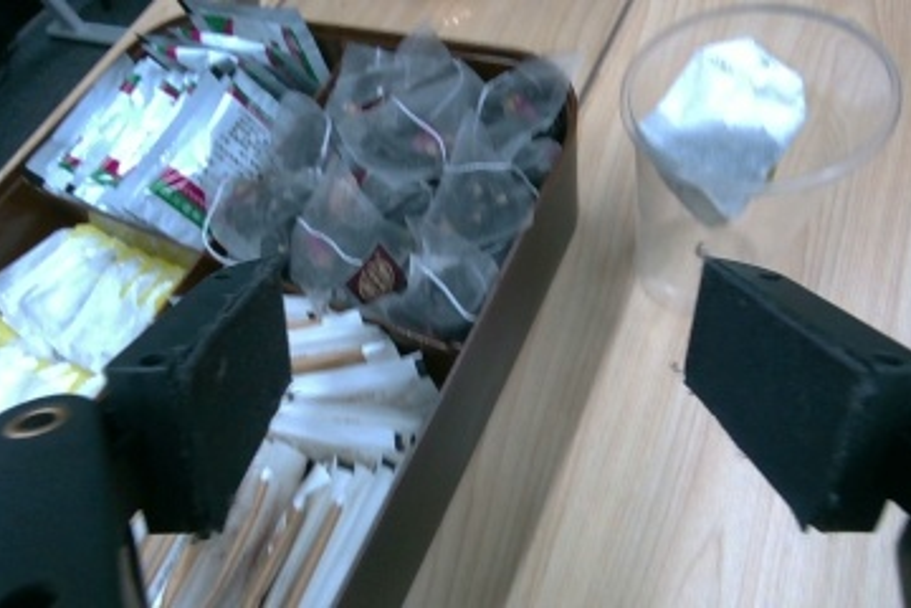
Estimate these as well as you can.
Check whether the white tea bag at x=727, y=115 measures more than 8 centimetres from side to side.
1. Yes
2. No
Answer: 2
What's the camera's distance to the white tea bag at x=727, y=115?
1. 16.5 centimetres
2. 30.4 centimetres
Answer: 1
